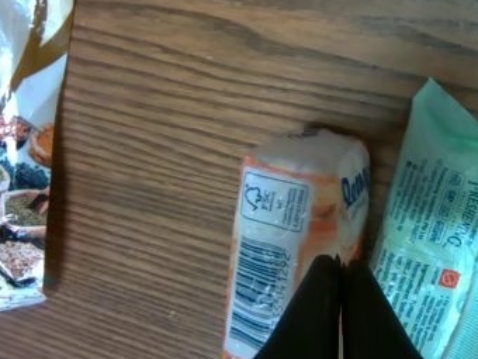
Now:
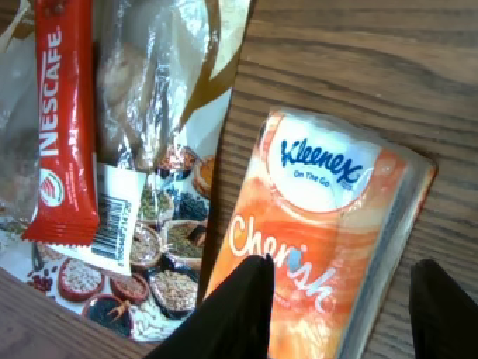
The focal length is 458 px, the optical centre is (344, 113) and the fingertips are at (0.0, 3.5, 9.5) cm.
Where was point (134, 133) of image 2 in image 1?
out of view
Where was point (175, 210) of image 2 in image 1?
[11, 181]
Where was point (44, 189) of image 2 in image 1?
out of view
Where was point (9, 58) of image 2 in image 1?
out of view
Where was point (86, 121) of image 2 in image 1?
out of view
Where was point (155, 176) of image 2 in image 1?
out of view
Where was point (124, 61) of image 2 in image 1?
out of view
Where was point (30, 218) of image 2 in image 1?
out of view
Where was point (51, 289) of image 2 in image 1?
out of view
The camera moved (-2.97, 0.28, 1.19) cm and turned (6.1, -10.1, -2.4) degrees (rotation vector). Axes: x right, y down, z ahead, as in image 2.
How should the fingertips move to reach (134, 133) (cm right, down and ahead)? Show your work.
Match in image 1: out of view, so can't triangulate
Estimated depth ~ 16.9 cm
Right of the camera = (x - centre x) * depth / focal length = (134 - 344) * 16.9 / 458 = -7.7 cm
Down from the camera = (y - centre y) * depth / focal length = (133 - 113) * 16.9 / 458 = 0.7 cm
From the fingertips = (right, down, depth) - fingertips = (-7.7, 0.7, 16.9) - (0.0, 3.5, 9.5) = (-7.7, -2.8, 7.4) cm
If I closed now, would that point be between the fingertips? no
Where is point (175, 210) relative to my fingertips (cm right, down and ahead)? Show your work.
Match in image 1: (11, 181)
Lens distortion: small
Without the rotation = (11, 181) rotated by (-6.1, 10.1, 2.4) degrees = (113, 211)
Shift in x = 113 - 175 = -62 px
Pixels from centre = 113 - 344 = -231 px
Depth = (focal length * move right - pixels from centre * move ahead) / shift = (458 * (-2.97) - (-231) * 1.19) / (-62) = (-1360.26 - (-274.89)) / (-62) = -1085.37 / (-62) = 17.5 cm
Right of the camera = (x - centre x) * depth / focal length = (175 - 344) * 17.5 / 458 = -6.5 cm
Down from the camera = (y - centre y) * depth / focal length = (210 - 113) * 17.5 / 458 = 3.7 cm
From the fingertips = (right, down, depth) - fingertips = (-6.5, 3.7, 17.5) - (0.0, 3.5, 9.5) = (-6.5, 0.2, 8.0) cm
If I closed now, would that point be between the fingertips? no
